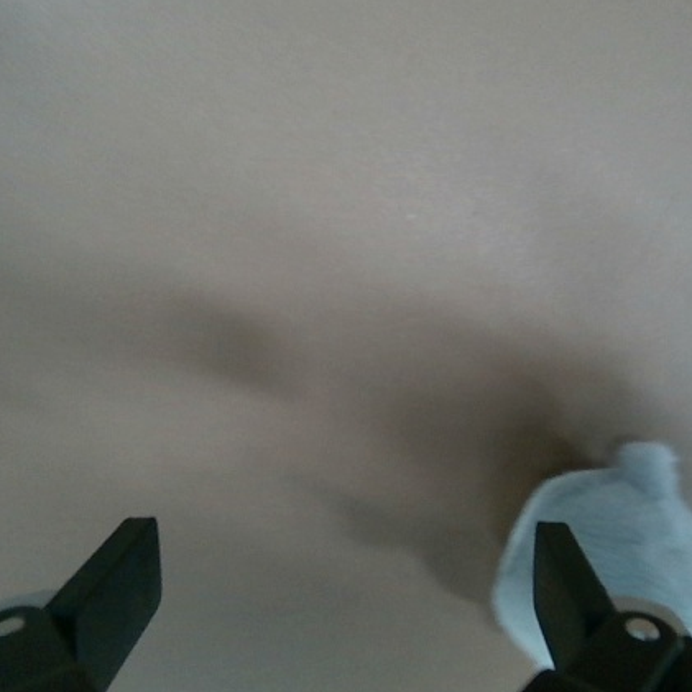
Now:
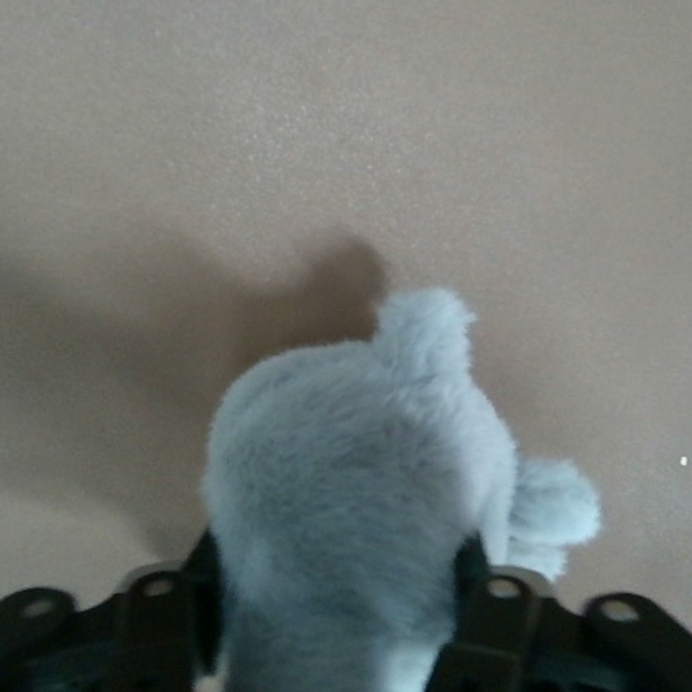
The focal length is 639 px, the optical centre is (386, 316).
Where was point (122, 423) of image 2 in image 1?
[480, 522]
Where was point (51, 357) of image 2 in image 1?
[444, 496]
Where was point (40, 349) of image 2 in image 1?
[439, 493]
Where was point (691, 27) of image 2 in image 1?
out of view
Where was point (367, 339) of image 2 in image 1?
[603, 448]
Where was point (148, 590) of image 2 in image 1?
on the gripper
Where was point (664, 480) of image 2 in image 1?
out of view
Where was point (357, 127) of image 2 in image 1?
[575, 340]
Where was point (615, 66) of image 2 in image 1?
out of view
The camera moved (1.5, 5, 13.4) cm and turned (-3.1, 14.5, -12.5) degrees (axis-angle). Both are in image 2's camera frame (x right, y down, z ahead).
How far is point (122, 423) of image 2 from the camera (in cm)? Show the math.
Match in image 1: (480, 522)
Lens distortion: small
Corrected for the turn = (480, 522) rotated by (3.1, -14.5, 12.5) degrees = (276, 483)
Shift in x = 276 - 122 = 154 px
Pixels from centre = 276 - 386 = -110 px
Depth = (focal length * move right - pixels from centre * move ahead) / shift = (639 * 1.5 - (-110) * 13.4) / 154 = (958.5 - (-1474)) / 154 = 2432.5 / 154 = 15.8 cm
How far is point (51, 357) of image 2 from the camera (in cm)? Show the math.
Match in image 1: (444, 496)
Lens distortion: small
Corrected for the turn = (444, 496) rotated by (3.1, -14.5, 12.5) degrees = (246, 453)
Shift in x = 246 - 51 = 195 px
Pixels from centre = 246 - 386 = -140 px
Depth = (focal length * move right - pixels from centre * move ahead) / shift = (639 * 1.5 - (-140) * 13.4) / 195 = (958.5 - (-1876)) / 195 = 2834.5 / 195 = 14.5 cm
